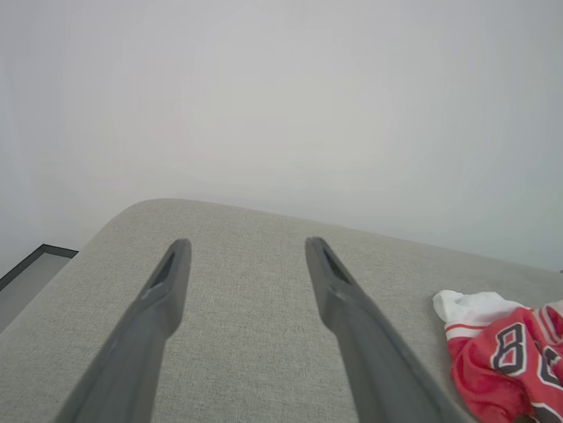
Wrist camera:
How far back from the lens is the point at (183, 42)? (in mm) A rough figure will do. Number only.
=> 482
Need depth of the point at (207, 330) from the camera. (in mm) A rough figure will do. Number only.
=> 270
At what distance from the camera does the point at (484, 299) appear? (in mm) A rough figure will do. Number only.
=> 355
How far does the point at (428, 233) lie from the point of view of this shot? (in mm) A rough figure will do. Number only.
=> 701
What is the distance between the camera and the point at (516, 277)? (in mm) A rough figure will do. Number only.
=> 438
